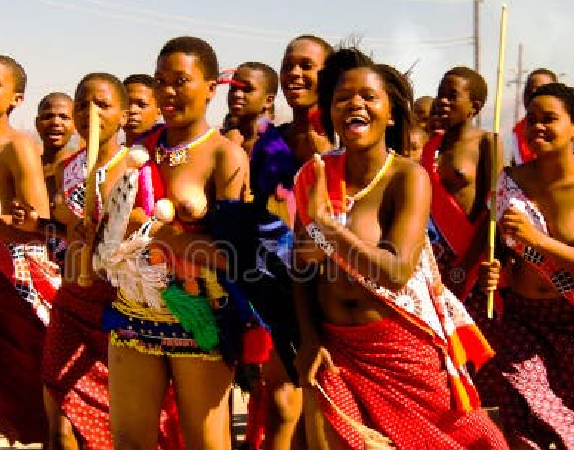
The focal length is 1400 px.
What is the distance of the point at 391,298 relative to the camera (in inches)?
196

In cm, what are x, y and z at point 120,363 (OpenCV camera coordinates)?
(-63, 52, 529)

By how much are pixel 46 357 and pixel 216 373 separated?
101 cm

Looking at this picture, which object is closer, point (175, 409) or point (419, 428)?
point (419, 428)

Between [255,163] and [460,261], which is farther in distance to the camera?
[460,261]

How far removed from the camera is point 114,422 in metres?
5.22

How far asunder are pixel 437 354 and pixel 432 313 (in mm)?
151

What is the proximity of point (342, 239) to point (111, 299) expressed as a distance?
4.30 feet

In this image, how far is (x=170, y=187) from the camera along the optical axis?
211 inches

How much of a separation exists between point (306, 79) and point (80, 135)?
3.78 feet

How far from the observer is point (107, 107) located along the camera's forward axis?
6.60 meters

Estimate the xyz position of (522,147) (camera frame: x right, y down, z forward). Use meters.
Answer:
(1.20, -0.39, 7.17)

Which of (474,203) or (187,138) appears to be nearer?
(187,138)

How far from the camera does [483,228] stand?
6.77 m

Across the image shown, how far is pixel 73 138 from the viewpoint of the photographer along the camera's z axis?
7.68 m

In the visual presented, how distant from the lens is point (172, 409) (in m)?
6.12

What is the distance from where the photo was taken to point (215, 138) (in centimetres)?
544

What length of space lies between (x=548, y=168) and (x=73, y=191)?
211cm

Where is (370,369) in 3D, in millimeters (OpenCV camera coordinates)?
(298, 515, 5003)

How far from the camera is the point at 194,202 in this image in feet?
17.2

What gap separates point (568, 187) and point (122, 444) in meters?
2.34
